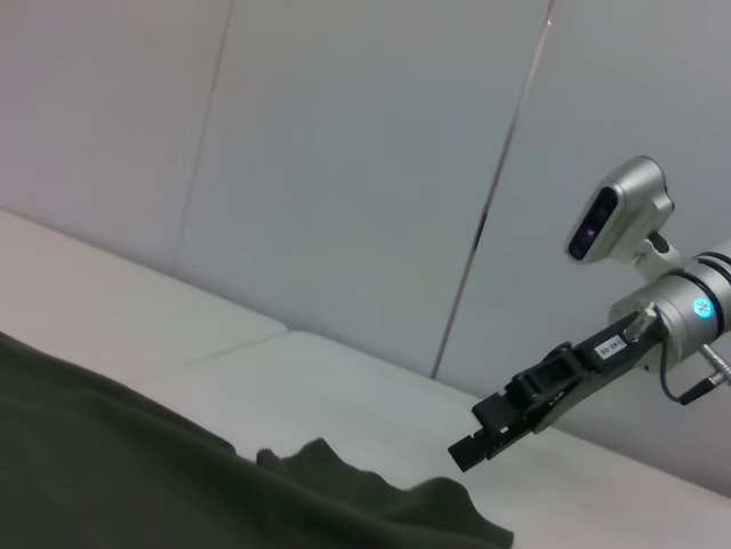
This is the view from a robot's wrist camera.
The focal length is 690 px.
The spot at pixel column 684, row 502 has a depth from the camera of 64.9 centimeters.
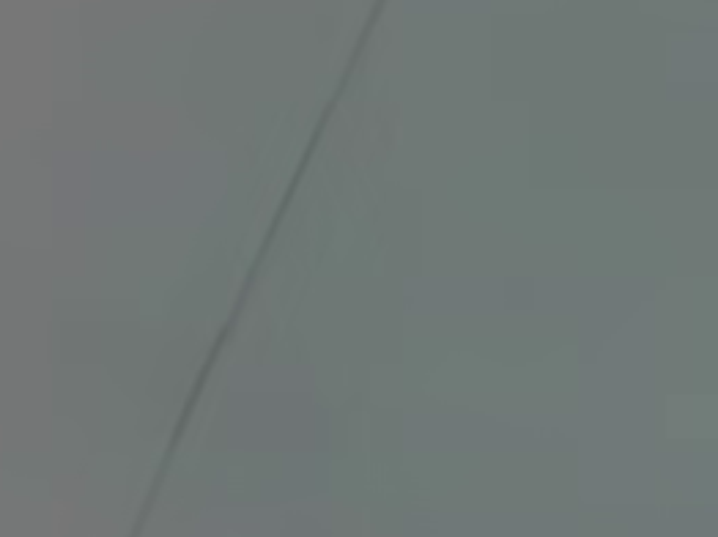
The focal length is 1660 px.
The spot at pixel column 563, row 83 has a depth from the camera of 99.7 centimeters.
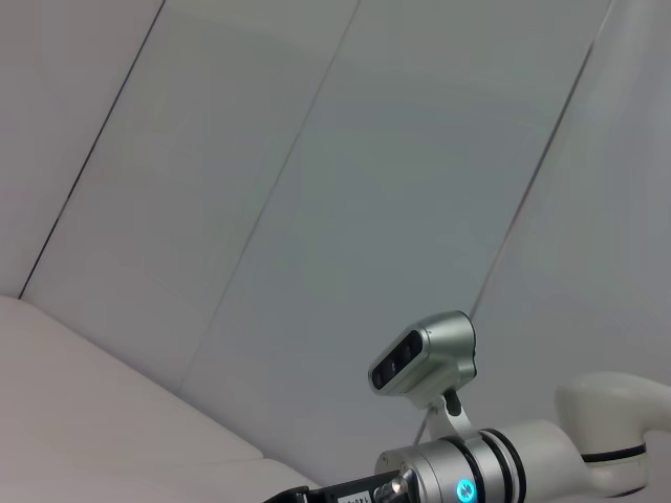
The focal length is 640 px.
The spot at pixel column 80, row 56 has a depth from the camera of 108.9 centimeters.
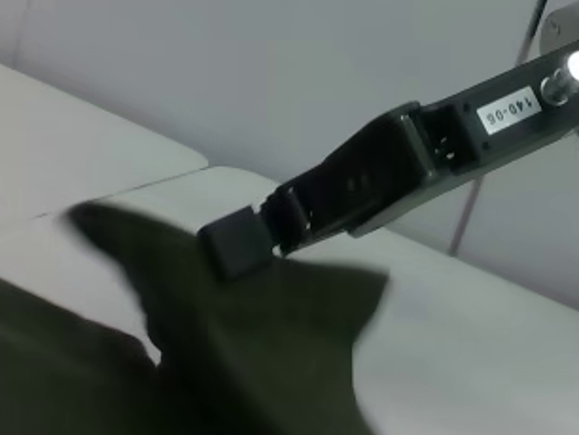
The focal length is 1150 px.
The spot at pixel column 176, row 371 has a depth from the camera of 49.0 centimeters.
